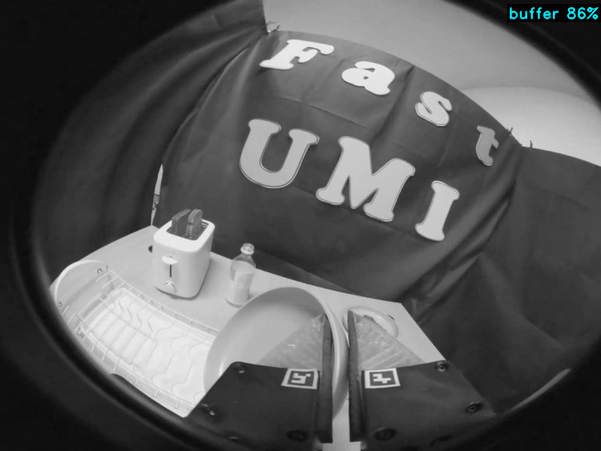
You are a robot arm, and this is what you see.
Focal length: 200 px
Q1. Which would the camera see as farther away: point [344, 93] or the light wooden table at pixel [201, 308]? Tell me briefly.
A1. Point [344, 93] is the farther one.

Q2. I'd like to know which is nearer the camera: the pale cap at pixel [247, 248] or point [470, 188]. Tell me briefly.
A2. The pale cap at pixel [247, 248] is closer.

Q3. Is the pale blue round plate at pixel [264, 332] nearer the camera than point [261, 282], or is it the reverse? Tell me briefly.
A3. It's the pale blue round plate at pixel [264, 332].

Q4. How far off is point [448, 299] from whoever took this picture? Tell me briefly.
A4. That's 81.0 centimeters.

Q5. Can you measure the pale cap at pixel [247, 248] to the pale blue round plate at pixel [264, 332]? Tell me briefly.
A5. Just about 26.3 centimeters.

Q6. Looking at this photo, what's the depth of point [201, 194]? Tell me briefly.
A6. It's about 77.1 centimeters away.

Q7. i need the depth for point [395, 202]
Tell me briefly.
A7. The camera is 73.7 centimeters from point [395, 202].

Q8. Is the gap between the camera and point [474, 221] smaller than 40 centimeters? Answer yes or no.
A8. No.

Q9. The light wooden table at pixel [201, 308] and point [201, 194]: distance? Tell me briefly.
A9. The distance is about 53.2 centimeters.

